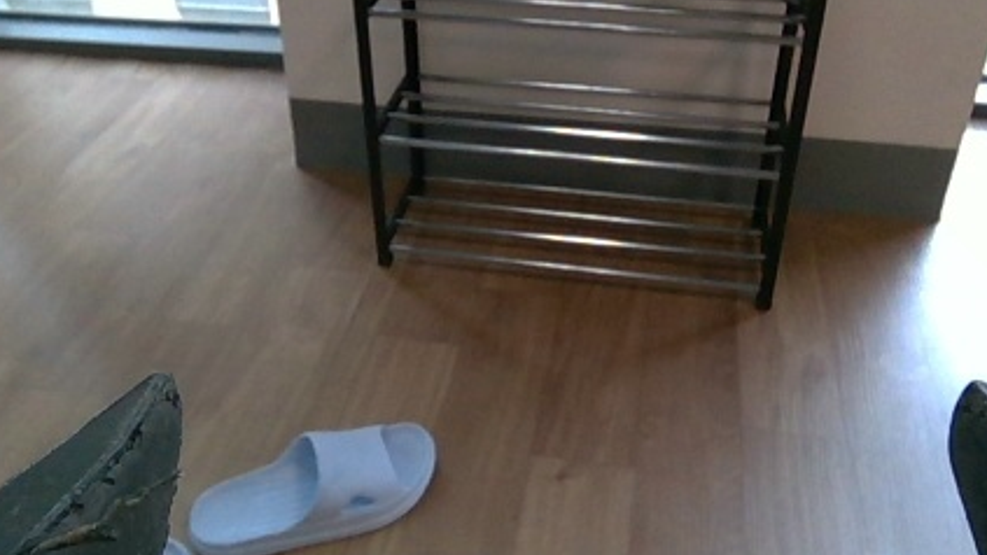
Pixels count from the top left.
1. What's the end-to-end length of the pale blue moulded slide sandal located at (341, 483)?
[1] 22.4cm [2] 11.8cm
1
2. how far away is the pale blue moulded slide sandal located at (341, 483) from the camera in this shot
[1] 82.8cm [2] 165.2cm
1
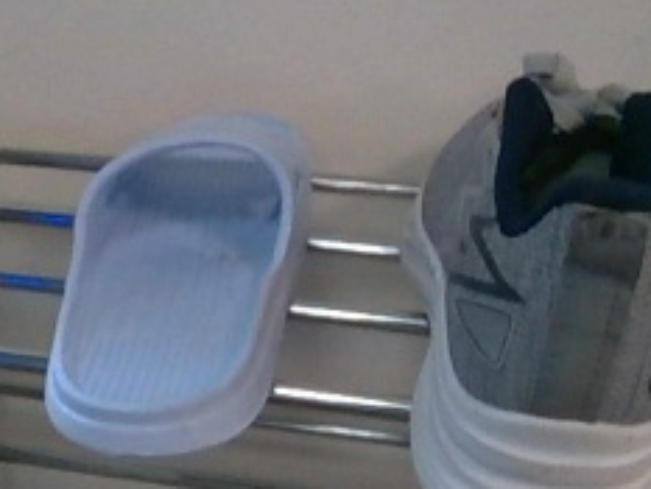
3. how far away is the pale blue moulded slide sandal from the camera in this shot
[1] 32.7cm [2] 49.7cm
2
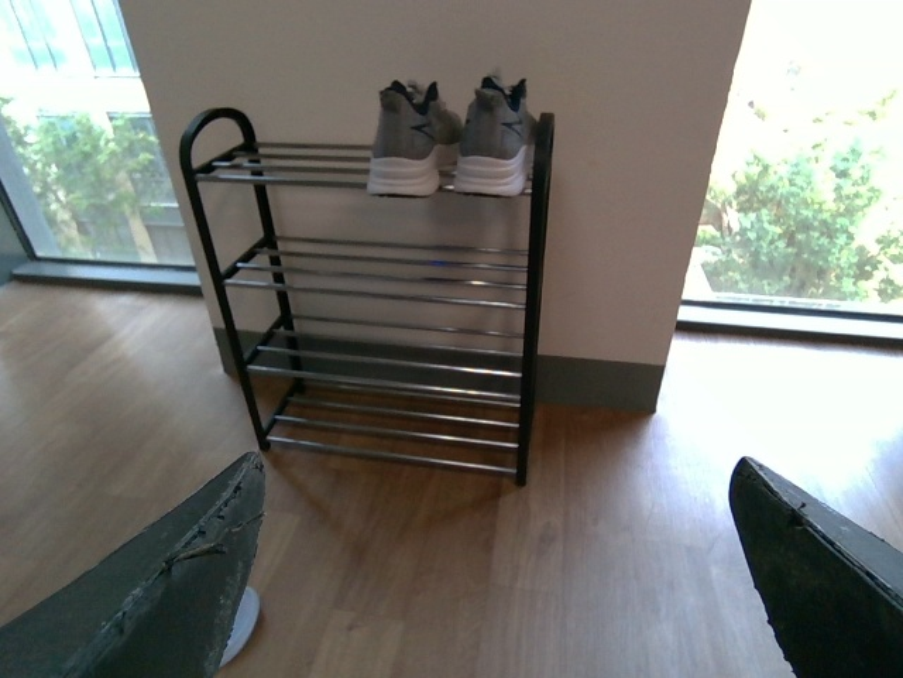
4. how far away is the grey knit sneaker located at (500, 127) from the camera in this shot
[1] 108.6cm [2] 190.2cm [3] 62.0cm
3
